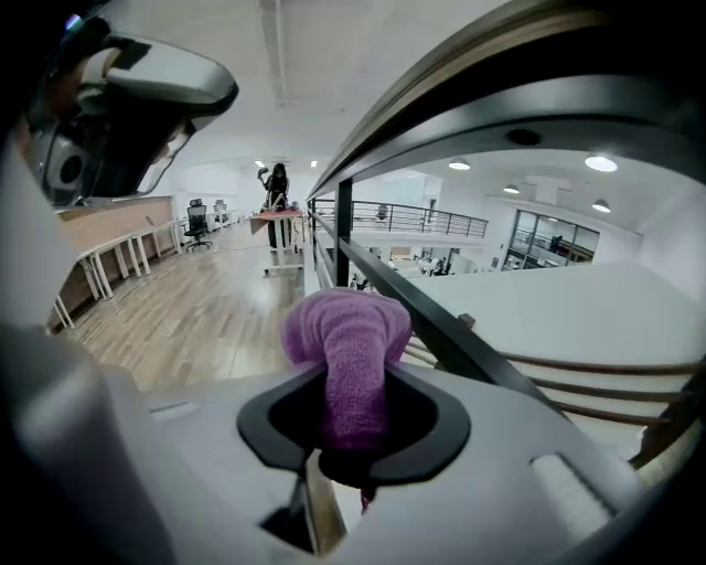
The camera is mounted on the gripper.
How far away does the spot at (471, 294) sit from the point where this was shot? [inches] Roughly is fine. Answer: approximately 62 in
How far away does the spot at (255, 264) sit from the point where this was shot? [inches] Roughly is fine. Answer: approximately 94 in
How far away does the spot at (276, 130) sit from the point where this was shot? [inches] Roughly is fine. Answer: approximately 114 in
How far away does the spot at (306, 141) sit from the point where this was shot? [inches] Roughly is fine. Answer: approximately 130 in
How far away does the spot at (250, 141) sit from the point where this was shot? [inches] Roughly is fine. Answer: approximately 113 in
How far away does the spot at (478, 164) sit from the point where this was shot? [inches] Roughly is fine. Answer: approximately 184 in
